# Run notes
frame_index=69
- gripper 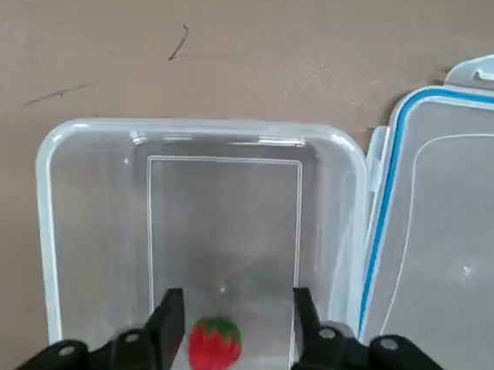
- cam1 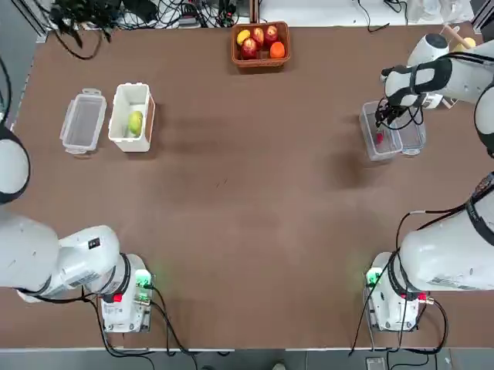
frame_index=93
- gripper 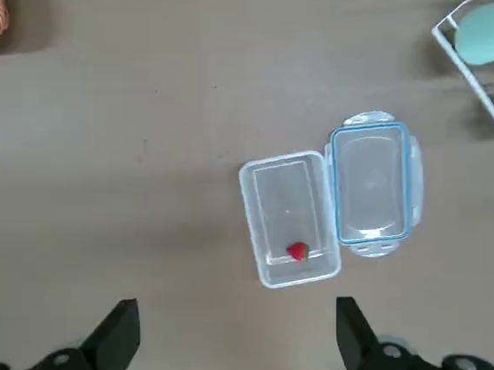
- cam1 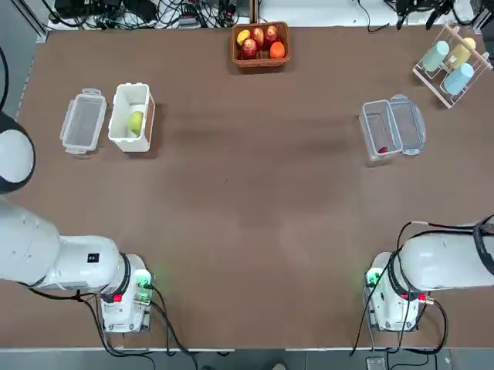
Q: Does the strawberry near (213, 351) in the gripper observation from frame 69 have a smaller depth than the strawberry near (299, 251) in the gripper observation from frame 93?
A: yes
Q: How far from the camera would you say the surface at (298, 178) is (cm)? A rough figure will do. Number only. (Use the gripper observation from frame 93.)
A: 56
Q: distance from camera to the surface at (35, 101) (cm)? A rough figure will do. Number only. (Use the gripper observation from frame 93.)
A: 55
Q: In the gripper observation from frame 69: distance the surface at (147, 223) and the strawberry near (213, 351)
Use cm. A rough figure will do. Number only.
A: 8
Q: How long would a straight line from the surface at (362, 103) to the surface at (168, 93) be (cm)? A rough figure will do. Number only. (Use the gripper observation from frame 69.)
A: 11
